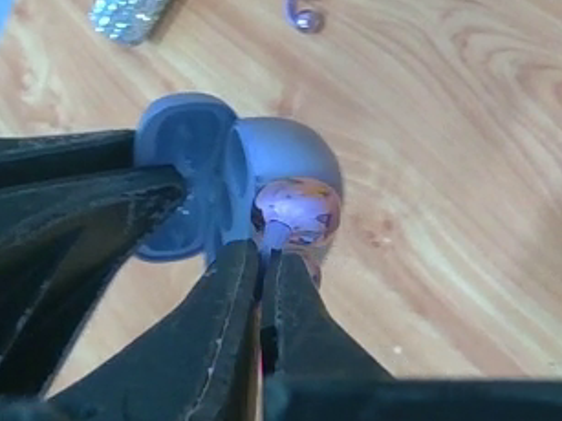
What's the camera depth reading for the spot at pixel [392, 189]? Tell me briefly.

0.378 meters or so.

Which is the more faraway one, the spot at pixel [282, 315] or the spot at pixel [491, 204]? Tell me briefly.

The spot at pixel [491, 204], by depth.

please estimate depth for the spot at pixel [193, 396]
Tell me briefly.

Around 0.080 meters.

Along the optical axis, what's the offset from the spot at pixel [443, 52] to the spot at pixel [63, 105]? Tell me briefly.

Looks like 0.220 meters.

Could you tell me how far apart the spot at pixel [63, 105] and the spot at pixel [193, 396] really are? Tell me briefly.

About 0.534 meters, straight-line.

So how far away from us is the spot at pixel [259, 96] in this picture? Tell me briefly.

Roughly 0.444 meters.

